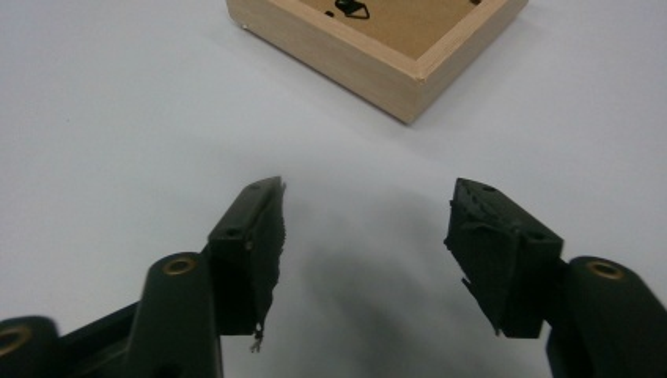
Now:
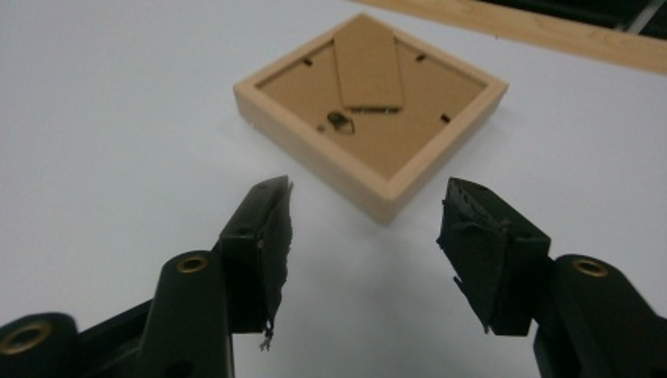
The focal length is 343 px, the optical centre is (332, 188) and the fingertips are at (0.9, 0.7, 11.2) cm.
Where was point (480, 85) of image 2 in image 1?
out of view
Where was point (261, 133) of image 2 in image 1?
[256, 36]
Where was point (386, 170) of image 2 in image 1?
[411, 52]
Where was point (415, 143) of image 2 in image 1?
[442, 25]
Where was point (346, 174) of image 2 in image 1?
[364, 57]
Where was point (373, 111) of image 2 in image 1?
out of view
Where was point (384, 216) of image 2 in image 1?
[410, 109]
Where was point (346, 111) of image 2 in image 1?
out of view
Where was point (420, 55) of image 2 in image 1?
out of view
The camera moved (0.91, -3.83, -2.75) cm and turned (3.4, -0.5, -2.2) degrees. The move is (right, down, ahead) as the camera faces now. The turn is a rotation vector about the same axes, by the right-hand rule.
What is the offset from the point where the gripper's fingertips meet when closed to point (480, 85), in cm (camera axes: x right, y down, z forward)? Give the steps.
Match in image 1: out of view, so can't triangulate
Depth by eye ≈ 21.4 cm
Right of the camera = (x - centre x) * depth / focal length = (480 - 332) * 21.4 / 343 = 9.2 cm
Down from the camera = (y - centre y) * depth / focal length = (85 - 188) * 21.4 / 343 = -6.4 cm
From the fingertips = (right, down, depth) - fingertips = (9.2, -6.4, 21.4) - (0.9, 0.7, 11.2) = (8.3, -7.1, 10.2) cm
If I closed now, would that point be between the fingertips? no
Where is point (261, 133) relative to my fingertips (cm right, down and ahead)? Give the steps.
Match in image 1: (256, 36)
Lens distortion: small
Without the rotation = (256, 36) rotated by (-3.4, 0.5, 2.2) degrees = (266, 57)
Disparity in y = 57 - 133 = -76 px
Pixels from centre = 57 - 188 = -131 px
Depth = (focal length * move down - pixels from centre * move ahead) / disparity = (343 * (-3.83) - (-131) * (-2.75)) / (-76) = (-1313.69 - 360.25) / (-76) = -1673.94 / (-76) = 22.0 cm
Right of the camera = (x - centre x) * depth / focal length = (261 - 332) * 22.0 / 343 = -4.6 cm
Down from the camera = (y - centre y) * depth / focal length = (133 - 188) * 22.0 / 343 = -3.5 cm
From the fingertips = (right, down, depth) - fingertips = (-4.6, -3.5, 22.0) - (0.9, 0.7, 11.2) = (-5.5, -4.2, 10.8) cm
If I closed now, would that point be between the fingertips? no
